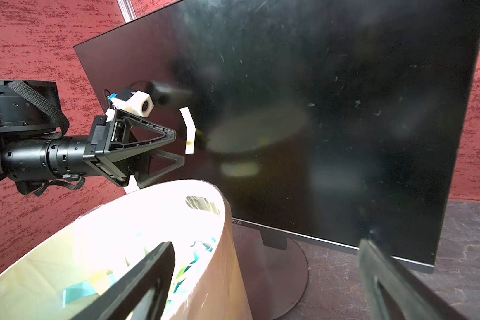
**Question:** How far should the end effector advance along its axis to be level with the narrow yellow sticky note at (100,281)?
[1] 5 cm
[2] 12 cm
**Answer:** [2]

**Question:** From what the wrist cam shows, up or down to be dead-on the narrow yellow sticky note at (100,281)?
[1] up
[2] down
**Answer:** [2]

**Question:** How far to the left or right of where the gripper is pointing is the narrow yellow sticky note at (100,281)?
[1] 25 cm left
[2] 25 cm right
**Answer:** [1]

